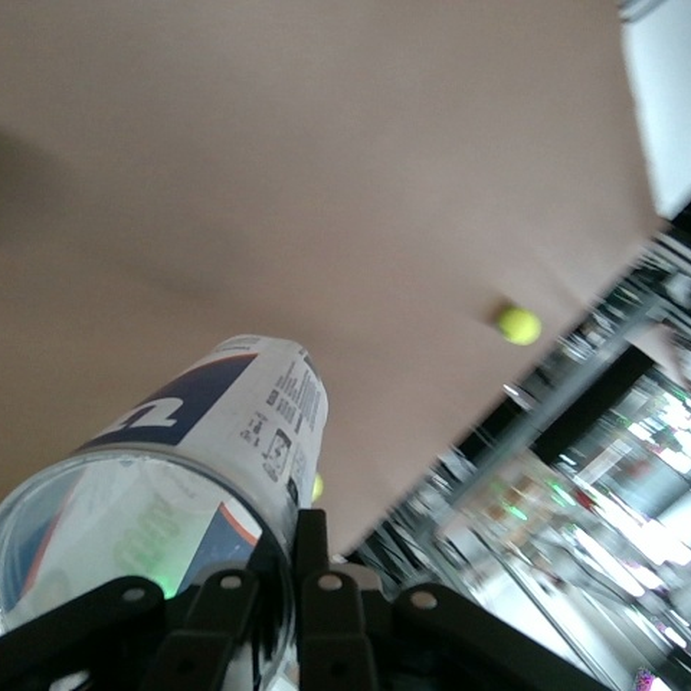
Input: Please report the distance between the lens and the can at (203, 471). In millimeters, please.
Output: The camera is 132 mm from the can at (203, 471).
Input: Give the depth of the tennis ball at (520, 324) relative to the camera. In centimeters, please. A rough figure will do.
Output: Depth: 100 cm.
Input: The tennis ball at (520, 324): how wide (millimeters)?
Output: I'd put it at 74 mm.
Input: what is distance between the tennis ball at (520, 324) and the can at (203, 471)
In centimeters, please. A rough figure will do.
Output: Around 95 cm, point to point.
